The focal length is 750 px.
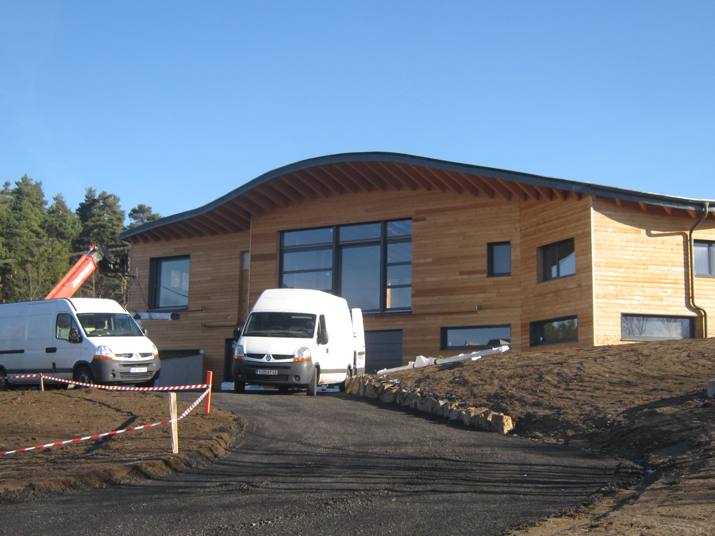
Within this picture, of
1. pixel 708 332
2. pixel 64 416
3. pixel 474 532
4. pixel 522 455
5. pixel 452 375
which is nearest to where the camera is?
pixel 474 532

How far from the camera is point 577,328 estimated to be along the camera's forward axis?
19201 mm

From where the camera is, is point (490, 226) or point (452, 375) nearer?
point (452, 375)

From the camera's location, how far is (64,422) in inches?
491

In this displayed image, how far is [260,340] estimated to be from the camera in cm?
1708

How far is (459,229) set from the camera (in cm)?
2256

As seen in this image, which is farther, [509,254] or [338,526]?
[509,254]

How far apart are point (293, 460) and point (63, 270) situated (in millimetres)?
41236

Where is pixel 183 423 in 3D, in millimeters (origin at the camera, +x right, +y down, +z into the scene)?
(-2736, 2461, 11996)

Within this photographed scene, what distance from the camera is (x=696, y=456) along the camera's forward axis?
26.3ft

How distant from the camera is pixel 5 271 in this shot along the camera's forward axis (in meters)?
61.1

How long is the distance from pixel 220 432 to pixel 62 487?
2.88m

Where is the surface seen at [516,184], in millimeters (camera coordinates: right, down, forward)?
(4506, -2375, 21190)

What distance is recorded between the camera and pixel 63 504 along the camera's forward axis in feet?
26.2

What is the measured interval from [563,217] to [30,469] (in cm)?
1485

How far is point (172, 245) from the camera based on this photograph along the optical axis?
2853 cm

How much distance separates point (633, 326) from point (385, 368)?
24.9 feet

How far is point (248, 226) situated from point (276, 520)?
2070 centimetres

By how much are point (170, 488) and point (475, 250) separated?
1507cm

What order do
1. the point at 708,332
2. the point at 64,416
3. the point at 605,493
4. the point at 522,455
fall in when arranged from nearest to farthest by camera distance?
the point at 605,493, the point at 522,455, the point at 64,416, the point at 708,332

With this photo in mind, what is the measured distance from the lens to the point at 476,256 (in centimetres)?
2208

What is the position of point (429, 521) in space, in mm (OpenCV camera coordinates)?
(625, 2182, 6502)

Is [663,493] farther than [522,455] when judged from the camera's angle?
No
